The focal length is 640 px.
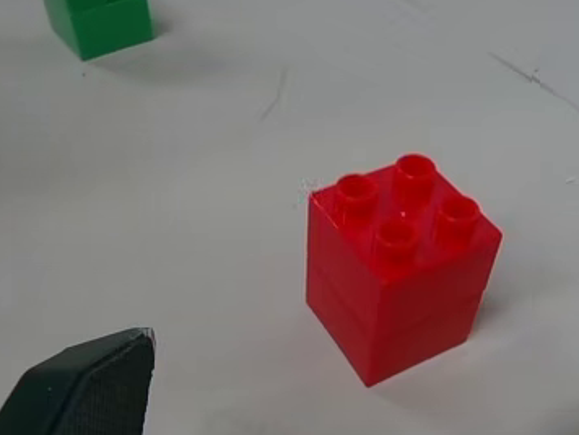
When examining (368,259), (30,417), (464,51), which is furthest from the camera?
(464,51)

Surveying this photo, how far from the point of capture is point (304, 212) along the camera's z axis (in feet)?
0.601

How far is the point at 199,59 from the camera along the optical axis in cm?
25.0

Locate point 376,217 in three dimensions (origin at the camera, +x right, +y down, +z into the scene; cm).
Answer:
(1.8, 0.0, 13.2)

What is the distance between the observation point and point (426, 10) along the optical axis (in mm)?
282

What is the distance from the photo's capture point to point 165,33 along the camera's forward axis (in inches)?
10.46

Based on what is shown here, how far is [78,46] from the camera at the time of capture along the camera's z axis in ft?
0.806

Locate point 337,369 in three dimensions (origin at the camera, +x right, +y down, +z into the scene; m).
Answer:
(0.011, 0.035, 0.145)

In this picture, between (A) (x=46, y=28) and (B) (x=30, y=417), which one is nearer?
(B) (x=30, y=417)

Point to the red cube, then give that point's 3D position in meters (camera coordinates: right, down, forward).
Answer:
[400, 285], at (0.021, 0.013, 0.122)

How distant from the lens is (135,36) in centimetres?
25.6

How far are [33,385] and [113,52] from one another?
203 millimetres

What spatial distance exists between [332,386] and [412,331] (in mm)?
22

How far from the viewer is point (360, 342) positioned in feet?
0.448

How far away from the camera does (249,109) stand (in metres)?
0.224

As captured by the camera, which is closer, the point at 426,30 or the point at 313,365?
the point at 313,365
